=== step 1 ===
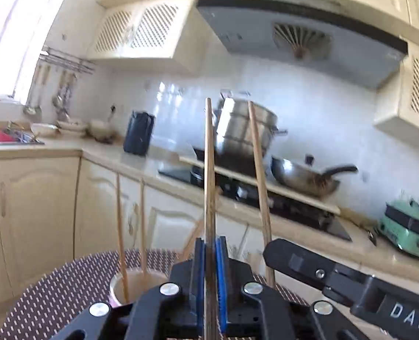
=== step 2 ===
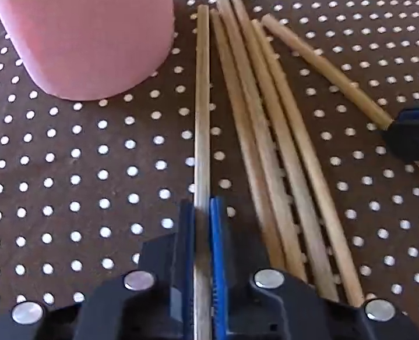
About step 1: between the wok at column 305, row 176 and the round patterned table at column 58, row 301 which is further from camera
The wok
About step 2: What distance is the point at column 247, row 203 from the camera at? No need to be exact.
Approx. 139 mm
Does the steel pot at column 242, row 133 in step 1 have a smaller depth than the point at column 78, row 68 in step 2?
Nope
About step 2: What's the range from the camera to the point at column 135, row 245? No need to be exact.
Approx. 130 mm
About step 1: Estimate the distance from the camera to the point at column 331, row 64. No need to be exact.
Approx. 923 mm
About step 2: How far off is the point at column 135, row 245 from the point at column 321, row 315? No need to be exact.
Approx. 80 mm
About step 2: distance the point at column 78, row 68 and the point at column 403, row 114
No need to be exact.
Approx. 133 mm
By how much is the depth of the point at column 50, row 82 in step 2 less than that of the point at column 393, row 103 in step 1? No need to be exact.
549 mm
